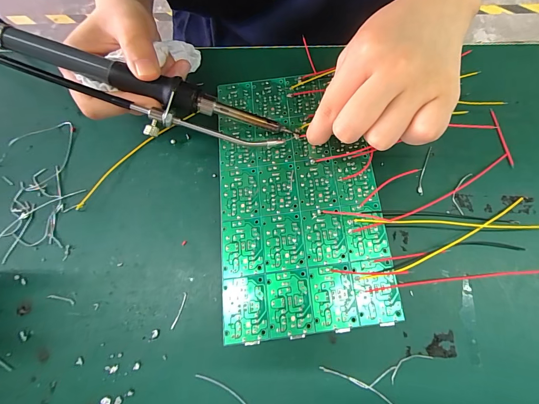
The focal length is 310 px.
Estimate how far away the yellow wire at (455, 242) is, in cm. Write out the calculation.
Edges: (367, 276), (524, 199)
Physical span: about 10.9 cm
Span in the image = sqrt((524 - 367)^2 + (276 - 199)^2) = 175 px
Distance = focal length * physical span / span in the image = 310 * 10.9 / 175 = 19.3 cm
